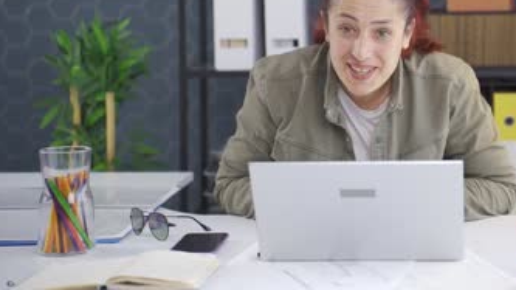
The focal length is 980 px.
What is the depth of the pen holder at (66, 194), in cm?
162.8
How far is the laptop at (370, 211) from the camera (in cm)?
151.2
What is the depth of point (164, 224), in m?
1.701
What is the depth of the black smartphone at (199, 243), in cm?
167.0
